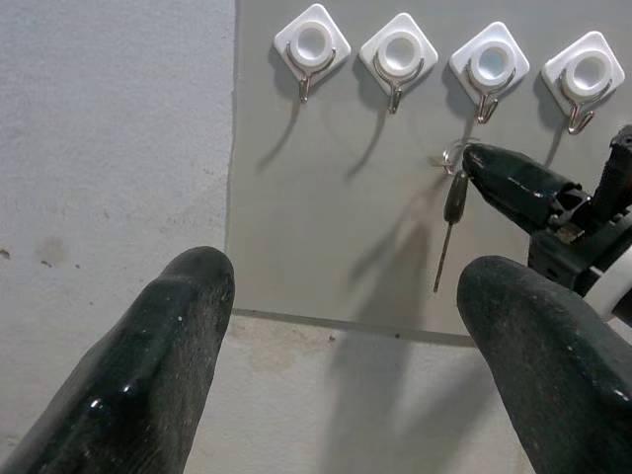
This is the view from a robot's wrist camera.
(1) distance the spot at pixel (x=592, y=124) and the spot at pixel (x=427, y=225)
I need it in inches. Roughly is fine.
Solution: 5 in
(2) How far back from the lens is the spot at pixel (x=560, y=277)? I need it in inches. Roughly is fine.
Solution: 8 in
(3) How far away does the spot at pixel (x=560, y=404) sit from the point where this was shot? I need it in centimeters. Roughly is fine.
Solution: 7 cm
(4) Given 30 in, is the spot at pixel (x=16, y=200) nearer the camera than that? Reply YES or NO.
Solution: YES
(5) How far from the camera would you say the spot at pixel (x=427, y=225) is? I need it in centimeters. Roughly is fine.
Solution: 30 cm
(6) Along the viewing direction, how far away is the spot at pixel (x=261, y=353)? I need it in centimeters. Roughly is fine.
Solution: 34 cm
